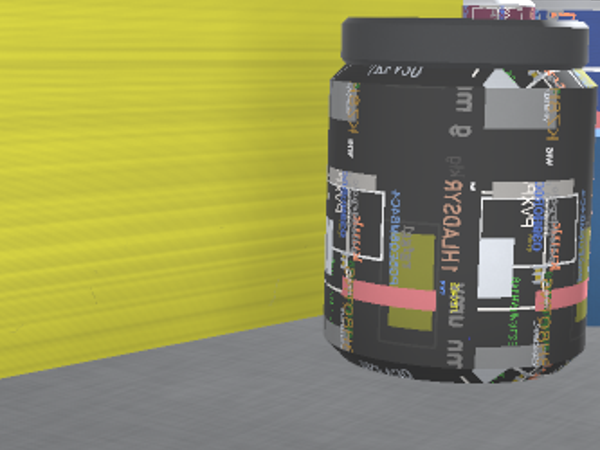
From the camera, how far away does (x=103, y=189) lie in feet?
1.409

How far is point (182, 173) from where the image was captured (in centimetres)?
45.3

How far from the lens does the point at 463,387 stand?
0.413 m

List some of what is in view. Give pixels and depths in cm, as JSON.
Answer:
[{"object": "jar", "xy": [460, 197], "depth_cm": 40.5}]

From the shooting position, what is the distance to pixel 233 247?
0.474m

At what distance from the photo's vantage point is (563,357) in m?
0.425

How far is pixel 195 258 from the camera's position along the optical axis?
0.462 m

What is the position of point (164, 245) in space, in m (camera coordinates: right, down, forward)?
(-0.045, 0.007, 0.451)

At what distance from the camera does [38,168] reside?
1.346 feet

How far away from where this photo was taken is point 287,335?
47.7cm

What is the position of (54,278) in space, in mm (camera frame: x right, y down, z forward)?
(-75, 16, 420)
